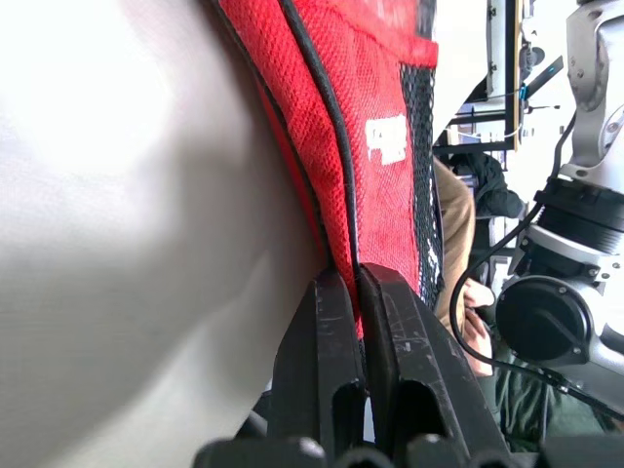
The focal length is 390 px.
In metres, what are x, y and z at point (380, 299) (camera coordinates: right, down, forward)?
(0.014, 0.013, 0.077)

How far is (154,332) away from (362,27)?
10.0cm

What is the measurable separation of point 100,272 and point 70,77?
0.131 ft

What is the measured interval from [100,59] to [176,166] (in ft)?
0.086

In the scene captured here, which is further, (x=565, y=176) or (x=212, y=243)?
(x=565, y=176)

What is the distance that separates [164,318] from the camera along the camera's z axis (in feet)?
0.319

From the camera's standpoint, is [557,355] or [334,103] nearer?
[334,103]

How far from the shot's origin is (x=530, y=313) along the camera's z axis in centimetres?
23.4

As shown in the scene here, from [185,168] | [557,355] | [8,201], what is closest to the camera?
[8,201]

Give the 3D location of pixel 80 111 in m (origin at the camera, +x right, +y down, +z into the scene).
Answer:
(-0.046, -0.025, 0.075)

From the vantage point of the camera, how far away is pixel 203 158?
96 mm

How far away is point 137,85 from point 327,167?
44 mm

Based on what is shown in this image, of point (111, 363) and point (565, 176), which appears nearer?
point (111, 363)

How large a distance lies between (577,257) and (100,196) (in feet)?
0.857

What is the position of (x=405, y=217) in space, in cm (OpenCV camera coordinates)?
(3.4, -0.7, 14.2)

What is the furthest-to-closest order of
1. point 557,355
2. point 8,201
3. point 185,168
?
point 557,355 → point 185,168 → point 8,201

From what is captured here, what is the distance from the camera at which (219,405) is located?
11.4cm

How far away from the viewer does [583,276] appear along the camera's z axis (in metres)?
0.239

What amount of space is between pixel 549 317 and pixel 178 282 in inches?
8.69

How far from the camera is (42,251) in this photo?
7.5 cm

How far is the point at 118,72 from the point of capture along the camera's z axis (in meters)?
0.079

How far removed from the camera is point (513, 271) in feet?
0.900

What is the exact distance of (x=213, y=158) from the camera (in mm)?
98
